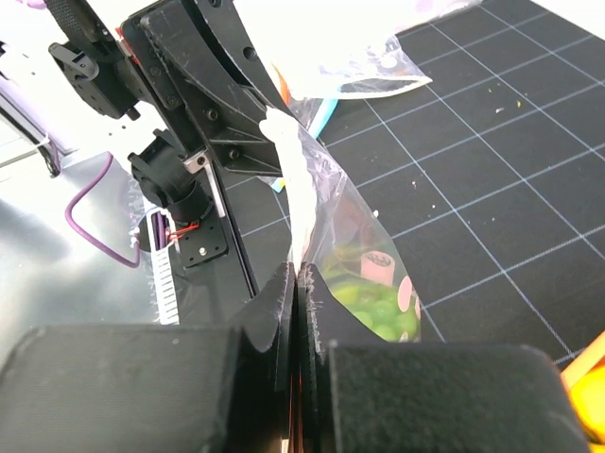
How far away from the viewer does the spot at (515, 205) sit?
approximately 49.2 cm
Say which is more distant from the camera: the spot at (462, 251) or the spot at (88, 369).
the spot at (462, 251)
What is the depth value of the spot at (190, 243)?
approximately 55.3 cm
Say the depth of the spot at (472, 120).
approximately 58.9 cm
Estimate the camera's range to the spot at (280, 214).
approximately 56.3 cm
